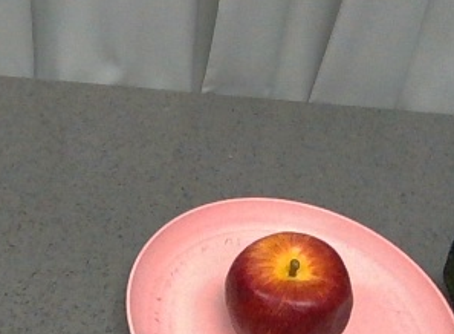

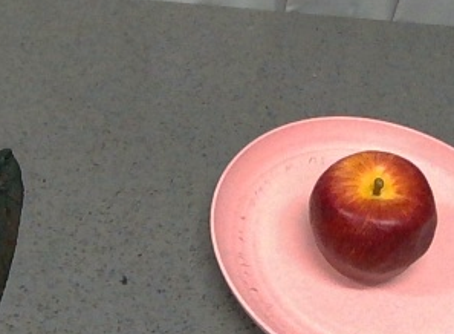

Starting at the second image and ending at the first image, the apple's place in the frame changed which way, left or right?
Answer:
Left
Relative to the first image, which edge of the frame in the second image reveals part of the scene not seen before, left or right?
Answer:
Left
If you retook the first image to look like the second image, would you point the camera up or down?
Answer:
Down
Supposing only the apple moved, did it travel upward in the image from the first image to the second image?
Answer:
Yes
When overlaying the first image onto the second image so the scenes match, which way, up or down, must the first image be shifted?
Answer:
Up
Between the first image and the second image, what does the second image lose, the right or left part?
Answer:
Right
